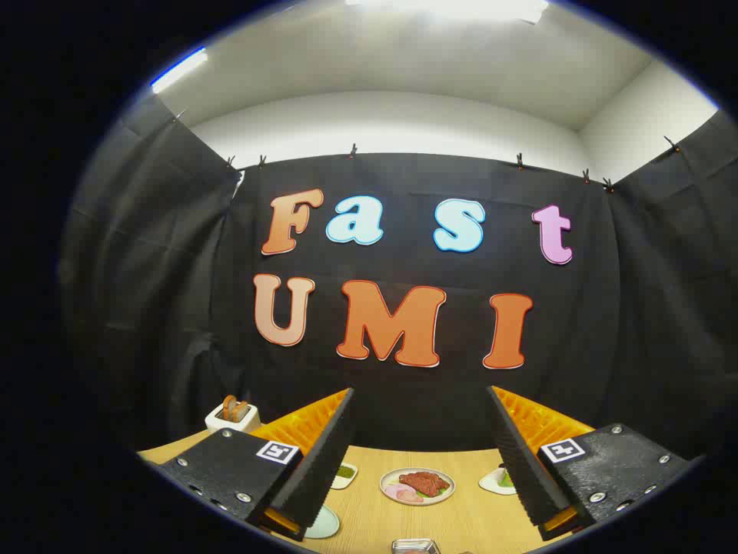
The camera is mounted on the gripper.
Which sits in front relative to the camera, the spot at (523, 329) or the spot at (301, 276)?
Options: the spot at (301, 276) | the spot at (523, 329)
the spot at (523, 329)
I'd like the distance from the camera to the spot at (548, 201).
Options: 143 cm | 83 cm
83 cm
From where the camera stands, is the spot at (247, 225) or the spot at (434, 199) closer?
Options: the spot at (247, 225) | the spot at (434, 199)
the spot at (434, 199)
